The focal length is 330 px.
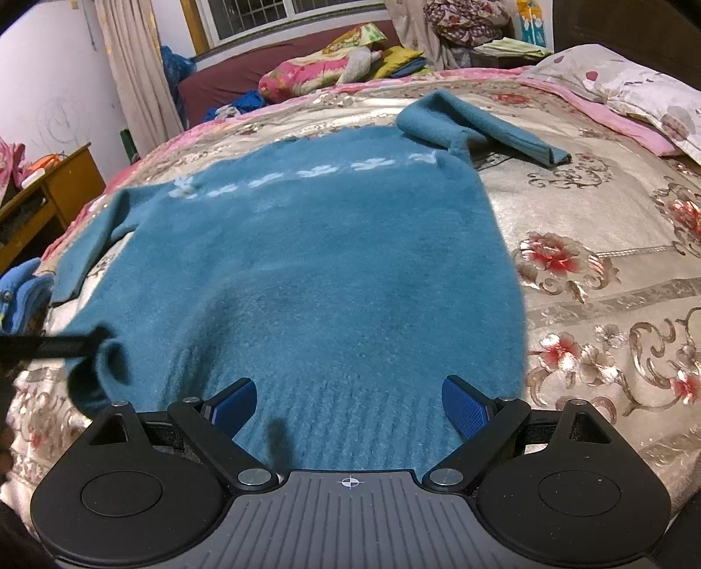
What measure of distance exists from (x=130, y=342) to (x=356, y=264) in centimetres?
19.3

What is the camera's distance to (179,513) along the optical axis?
1.64 inches

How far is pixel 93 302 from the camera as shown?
27.0 cm

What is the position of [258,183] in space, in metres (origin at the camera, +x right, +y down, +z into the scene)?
(-0.122, -0.157, 0.397)

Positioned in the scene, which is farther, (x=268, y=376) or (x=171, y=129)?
(x=171, y=129)

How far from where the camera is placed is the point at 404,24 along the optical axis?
148.6cm

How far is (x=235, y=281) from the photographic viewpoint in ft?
0.762

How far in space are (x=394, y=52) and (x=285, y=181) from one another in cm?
178.0

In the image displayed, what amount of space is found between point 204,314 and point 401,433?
5.67 inches

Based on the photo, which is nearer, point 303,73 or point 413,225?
point 413,225

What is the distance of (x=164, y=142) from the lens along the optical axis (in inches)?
73.17

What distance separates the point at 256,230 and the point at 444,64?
201.2 centimetres

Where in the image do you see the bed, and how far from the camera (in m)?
(614, 272), 0.193 m

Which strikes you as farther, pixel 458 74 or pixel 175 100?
pixel 175 100

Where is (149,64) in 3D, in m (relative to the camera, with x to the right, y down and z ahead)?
(-1.431, -1.689, 1.503)

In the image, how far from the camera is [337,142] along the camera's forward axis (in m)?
0.461

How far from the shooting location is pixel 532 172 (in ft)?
0.993

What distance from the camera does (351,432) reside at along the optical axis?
15.0 cm
